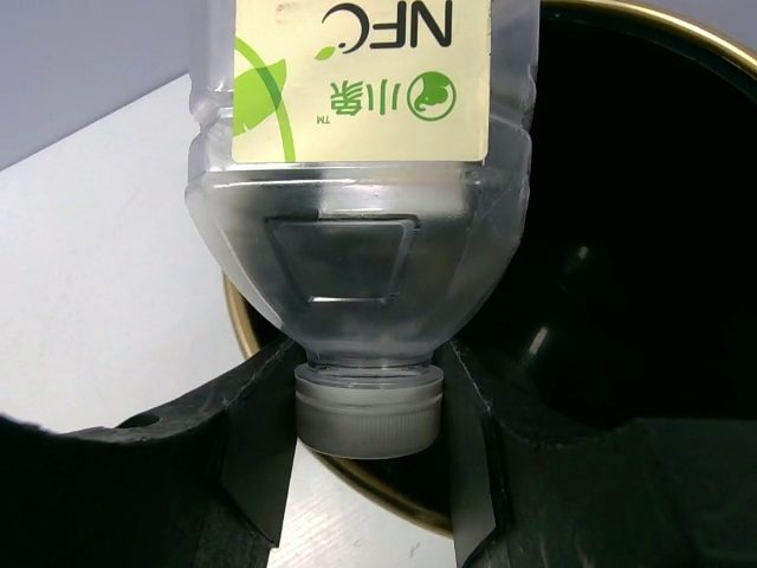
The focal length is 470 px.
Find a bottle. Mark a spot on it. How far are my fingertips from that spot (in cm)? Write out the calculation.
Where the fingertips would meet: pixel (370, 340), depth: about 14.9 cm
Bottle: pixel (361, 148), depth: about 9.1 cm
Ahead = object depth - fingertip depth = 9.1 - 14.9 = -5.8 cm
Right of the fingertips: about 0.0 cm
Down from the fingertips: about -4.5 cm
Total distance = sqrt(ahead^2 + right^2 + down^2) = sqrt((-5.8)^2 + 0.0^2 + (-4.5)^2) = 7.3 cm
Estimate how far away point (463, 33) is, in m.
0.09
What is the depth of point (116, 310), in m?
0.46
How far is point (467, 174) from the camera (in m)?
0.09
